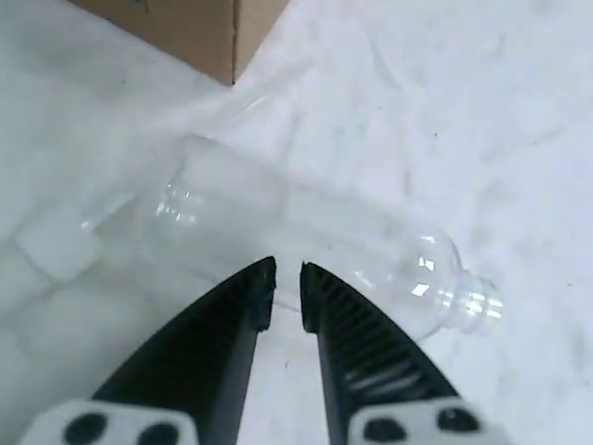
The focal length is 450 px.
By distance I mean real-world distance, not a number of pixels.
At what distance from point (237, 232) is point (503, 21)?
0.556ft

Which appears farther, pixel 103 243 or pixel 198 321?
pixel 103 243

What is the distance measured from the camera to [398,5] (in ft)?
0.695

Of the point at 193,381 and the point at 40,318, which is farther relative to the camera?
the point at 40,318

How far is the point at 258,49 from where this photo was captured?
0.635ft

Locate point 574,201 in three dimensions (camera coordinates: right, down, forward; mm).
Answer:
(123, -9, 196)

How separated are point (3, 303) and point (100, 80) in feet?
0.284

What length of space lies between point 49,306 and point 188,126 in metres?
0.080

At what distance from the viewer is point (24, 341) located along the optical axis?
14.8 centimetres

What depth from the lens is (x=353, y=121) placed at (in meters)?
0.190

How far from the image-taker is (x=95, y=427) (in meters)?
0.074

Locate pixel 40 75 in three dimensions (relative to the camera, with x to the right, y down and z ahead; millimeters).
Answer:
(-95, -55, 170)

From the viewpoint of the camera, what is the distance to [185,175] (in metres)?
0.171

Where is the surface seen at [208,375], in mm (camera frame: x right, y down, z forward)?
(-18, 31, 92)

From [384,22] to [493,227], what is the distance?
10.6 cm

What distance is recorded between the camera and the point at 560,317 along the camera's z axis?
180 millimetres

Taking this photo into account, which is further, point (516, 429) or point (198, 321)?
point (516, 429)

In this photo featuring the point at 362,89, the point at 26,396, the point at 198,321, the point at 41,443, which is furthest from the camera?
the point at 362,89

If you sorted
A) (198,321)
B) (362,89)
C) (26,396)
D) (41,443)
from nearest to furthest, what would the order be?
(41,443) → (198,321) → (26,396) → (362,89)

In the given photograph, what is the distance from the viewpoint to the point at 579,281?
0.609 ft

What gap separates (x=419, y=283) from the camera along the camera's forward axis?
0.569 feet

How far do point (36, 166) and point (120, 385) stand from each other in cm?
10.7

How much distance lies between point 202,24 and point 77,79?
0.180 ft
